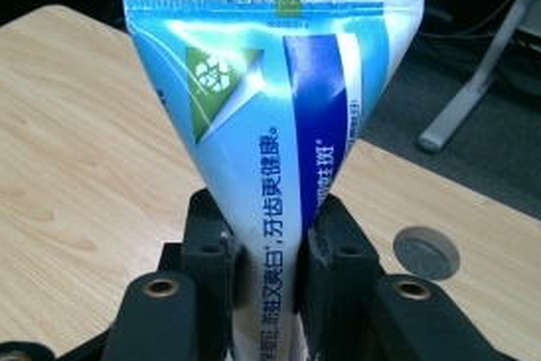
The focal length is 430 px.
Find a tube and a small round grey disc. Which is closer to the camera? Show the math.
Tube: at (273, 139), depth ~ 7.9 cm
Small round grey disc: at (425, 255), depth ~ 32.9 cm
Depths: 7.9 < 32.9
Answer: tube
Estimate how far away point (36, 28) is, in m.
0.533
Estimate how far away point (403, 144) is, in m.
1.332
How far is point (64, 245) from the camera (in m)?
0.333
